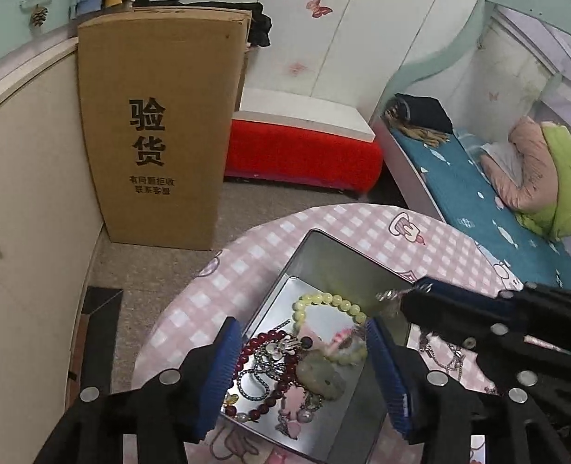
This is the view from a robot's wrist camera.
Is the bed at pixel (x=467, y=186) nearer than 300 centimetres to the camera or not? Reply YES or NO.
YES.
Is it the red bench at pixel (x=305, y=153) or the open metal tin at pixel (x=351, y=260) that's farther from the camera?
The red bench.
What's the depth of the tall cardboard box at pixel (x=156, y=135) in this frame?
~71.9 centimetres.
